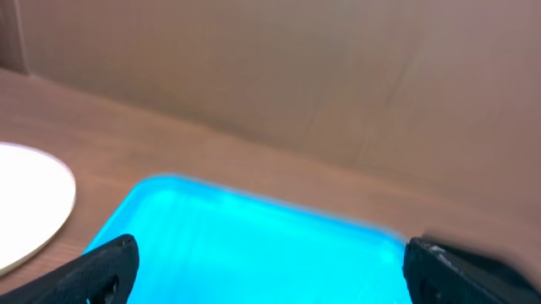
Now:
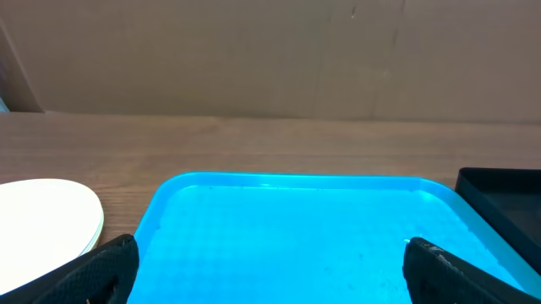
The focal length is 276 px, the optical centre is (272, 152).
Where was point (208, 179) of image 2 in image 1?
[185, 187]
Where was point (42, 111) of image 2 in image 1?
[27, 73]
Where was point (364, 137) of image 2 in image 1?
[339, 180]
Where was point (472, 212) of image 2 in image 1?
hidden
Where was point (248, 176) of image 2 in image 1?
[225, 194]
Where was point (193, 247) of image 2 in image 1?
[158, 254]
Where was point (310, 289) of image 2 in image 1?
out of view
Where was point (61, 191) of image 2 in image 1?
[33, 166]
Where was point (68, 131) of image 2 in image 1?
[50, 103]
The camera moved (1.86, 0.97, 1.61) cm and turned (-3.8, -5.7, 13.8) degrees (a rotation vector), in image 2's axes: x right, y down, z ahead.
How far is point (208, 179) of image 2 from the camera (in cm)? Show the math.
In image 1: (185, 187)
Lens distortion: small
With the camera's turn undone = (185, 187) rotated by (3.8, 5.7, -13.8) degrees = (223, 184)
Disparity in x = 223 - 208 = 15 px
Pixels from centre = 223 - 272 = -49 px
Depth = (focal length · move right - pixels from centre · move ahead) / disparity = (276 · 1.86 - (-49) · 1.61) / 15 = (513.36 - (-78.89)) / 15 = 592.25 / 15 = 39.5 cm
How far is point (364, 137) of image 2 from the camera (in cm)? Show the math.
In image 1: (339, 180)
Lens distortion: small
With the camera's turn undone = (339, 180) rotated by (3.8, 5.7, -13.8) degrees = (371, 142)
Disparity in x = 371 - 364 = 7 px, too small to triangulate
Depth by eye ≈ 54.9 cm
